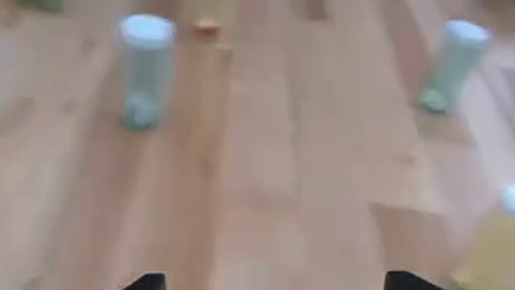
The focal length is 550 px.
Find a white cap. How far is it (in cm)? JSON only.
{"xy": [145, 28], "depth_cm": 29.3}
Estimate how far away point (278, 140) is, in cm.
34.7
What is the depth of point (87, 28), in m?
0.40
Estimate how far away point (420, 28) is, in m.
0.52
